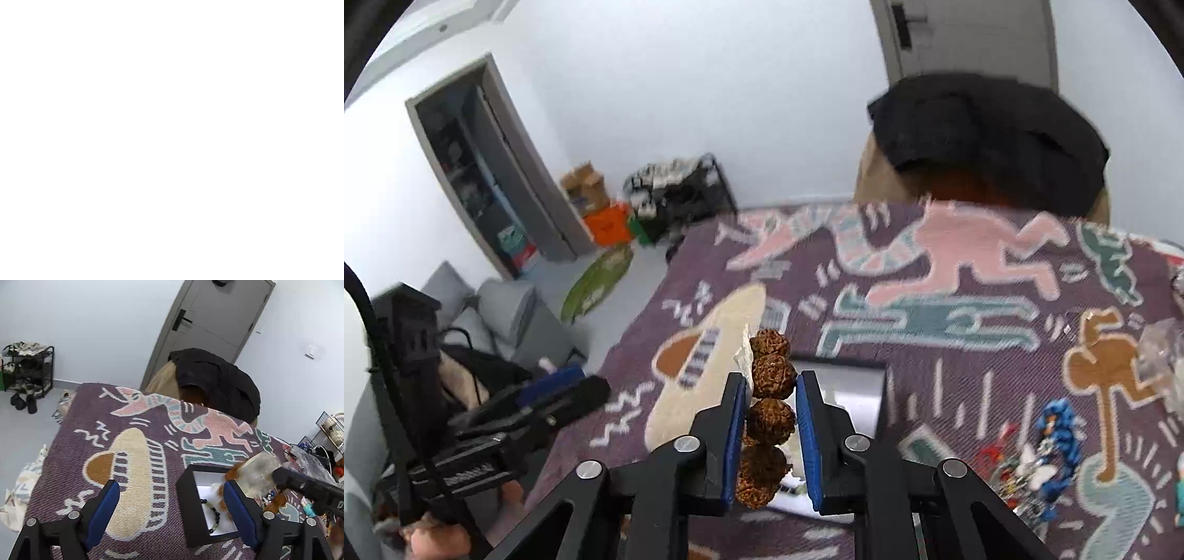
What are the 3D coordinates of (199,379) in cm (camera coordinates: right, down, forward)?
(10.8, -16.2, 62.3)

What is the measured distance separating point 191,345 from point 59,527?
5.647ft

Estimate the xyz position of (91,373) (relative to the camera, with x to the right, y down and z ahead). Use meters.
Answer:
(-0.842, -0.509, 1.533)

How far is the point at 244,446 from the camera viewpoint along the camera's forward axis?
1.567 ft

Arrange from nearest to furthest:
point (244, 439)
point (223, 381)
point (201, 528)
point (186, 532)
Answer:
point (201, 528) < point (186, 532) < point (244, 439) < point (223, 381)

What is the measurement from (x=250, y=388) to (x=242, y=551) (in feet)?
2.258

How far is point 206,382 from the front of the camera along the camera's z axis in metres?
0.635

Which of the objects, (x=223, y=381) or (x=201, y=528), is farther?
(x=223, y=381)

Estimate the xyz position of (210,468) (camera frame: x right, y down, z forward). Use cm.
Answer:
(6.5, 7.9, 25.8)

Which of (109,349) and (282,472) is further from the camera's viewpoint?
(109,349)

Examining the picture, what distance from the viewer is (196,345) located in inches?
61.12

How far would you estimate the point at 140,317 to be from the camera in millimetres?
1294

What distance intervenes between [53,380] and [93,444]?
68.26 inches

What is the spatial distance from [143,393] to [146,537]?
336mm

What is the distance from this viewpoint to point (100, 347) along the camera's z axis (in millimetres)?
1394

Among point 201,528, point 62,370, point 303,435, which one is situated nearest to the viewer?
point 201,528

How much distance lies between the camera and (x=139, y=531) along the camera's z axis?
0.179 m

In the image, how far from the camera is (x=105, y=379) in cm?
161.0

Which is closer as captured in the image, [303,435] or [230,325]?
[303,435]

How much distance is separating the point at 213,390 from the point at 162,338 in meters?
1.048

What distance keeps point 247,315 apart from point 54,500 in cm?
200.1

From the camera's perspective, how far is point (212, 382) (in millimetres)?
658

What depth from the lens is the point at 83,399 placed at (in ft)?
1.114
